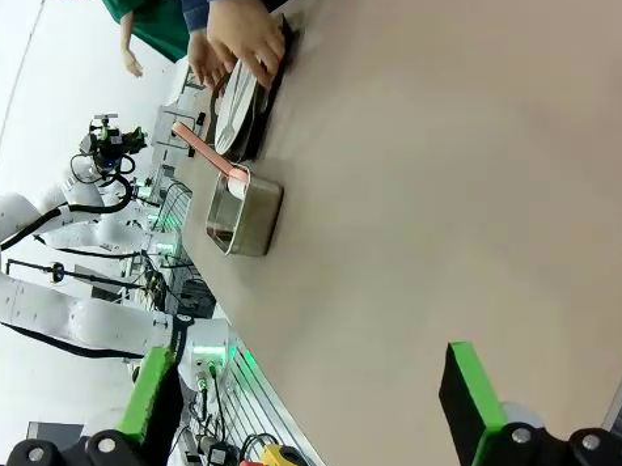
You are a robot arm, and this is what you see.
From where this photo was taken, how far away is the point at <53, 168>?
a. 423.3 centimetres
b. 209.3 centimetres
a
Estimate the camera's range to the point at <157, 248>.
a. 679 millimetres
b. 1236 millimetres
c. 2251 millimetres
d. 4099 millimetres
c
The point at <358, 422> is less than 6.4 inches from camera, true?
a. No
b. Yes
a
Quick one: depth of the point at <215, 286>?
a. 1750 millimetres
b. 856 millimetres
b
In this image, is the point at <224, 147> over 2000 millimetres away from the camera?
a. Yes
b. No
b
